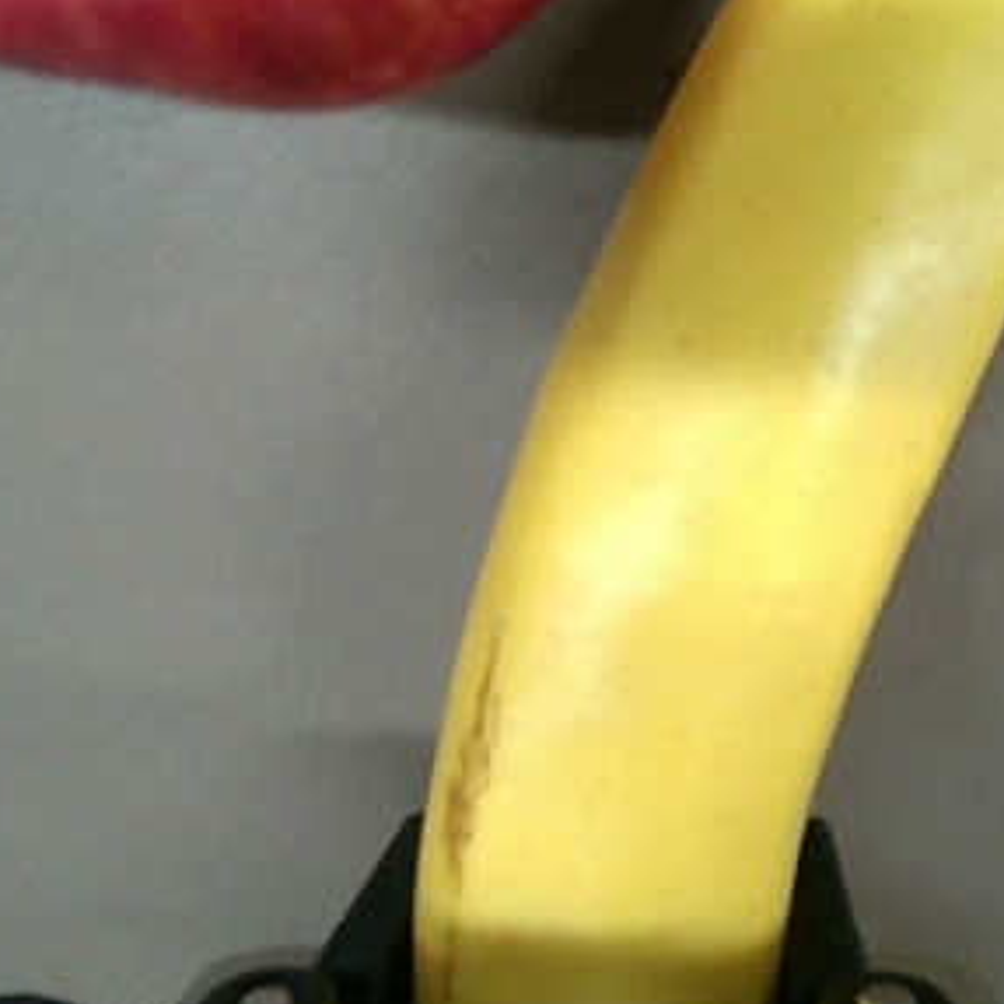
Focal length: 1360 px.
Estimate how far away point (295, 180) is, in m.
0.158
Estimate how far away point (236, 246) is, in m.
0.160
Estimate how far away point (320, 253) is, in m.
0.160
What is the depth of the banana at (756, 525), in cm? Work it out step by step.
True size ≈ 3.6 cm
Edges: (522, 451), (892, 568)
Size in pixels = √((892 - 522)² + (568 - 451)²) = 388 px
Distance from the camera = focal length · true size / size in pixels = 1360 · 3.6 / 388 = 12.6 cm
